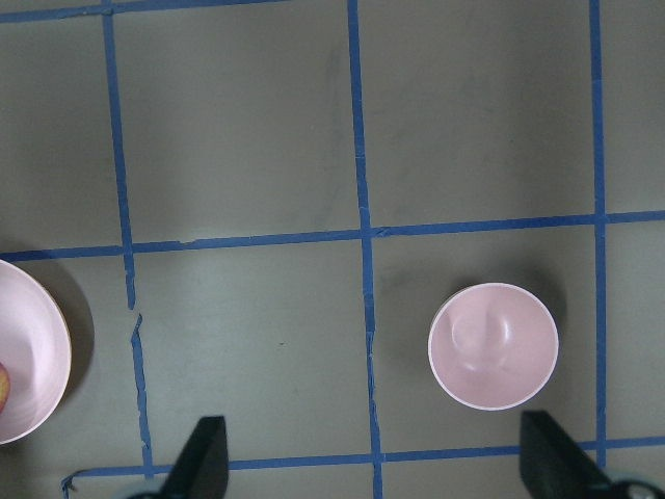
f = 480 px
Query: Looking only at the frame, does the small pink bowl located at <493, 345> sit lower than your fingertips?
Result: No
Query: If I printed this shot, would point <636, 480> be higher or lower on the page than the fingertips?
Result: Lower
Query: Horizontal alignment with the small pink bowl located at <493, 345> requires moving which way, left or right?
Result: Right
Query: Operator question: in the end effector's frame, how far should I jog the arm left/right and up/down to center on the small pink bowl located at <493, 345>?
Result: Right: 148 millimetres and down: 74 millimetres
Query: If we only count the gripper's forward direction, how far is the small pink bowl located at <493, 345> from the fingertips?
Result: 332 millimetres
